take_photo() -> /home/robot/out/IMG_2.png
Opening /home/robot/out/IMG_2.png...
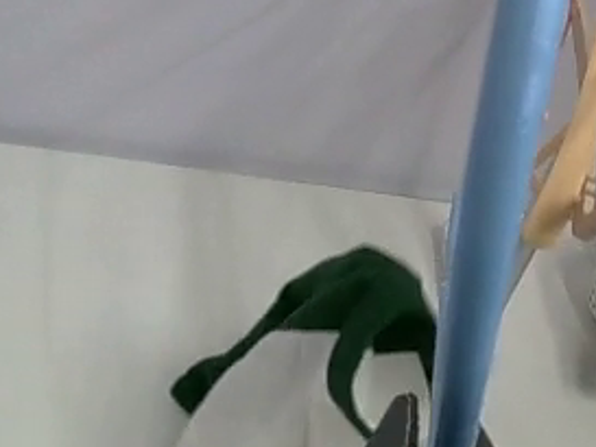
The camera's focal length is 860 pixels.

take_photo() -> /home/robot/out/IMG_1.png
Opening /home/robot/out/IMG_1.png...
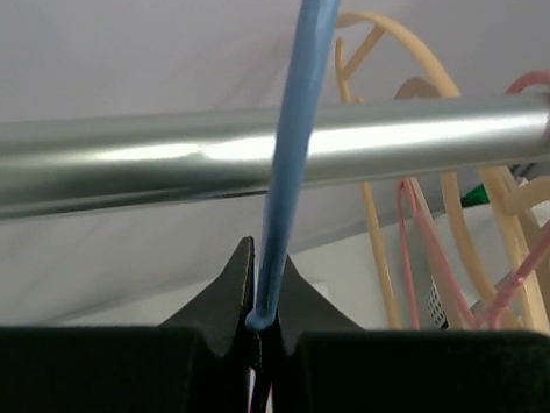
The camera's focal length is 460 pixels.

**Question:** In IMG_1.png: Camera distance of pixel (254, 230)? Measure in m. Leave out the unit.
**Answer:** 0.630

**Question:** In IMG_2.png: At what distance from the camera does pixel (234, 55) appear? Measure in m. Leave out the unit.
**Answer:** 0.875

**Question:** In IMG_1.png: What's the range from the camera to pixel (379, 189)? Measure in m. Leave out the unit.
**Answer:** 0.707

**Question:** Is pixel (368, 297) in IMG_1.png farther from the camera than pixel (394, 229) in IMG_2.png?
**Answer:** No

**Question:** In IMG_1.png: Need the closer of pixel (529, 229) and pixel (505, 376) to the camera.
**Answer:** pixel (505, 376)

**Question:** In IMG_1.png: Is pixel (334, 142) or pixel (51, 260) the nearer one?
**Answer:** pixel (334, 142)

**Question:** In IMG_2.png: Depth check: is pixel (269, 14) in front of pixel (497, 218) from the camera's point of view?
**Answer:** No

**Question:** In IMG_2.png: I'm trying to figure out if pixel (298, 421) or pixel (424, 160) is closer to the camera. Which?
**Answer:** pixel (298, 421)

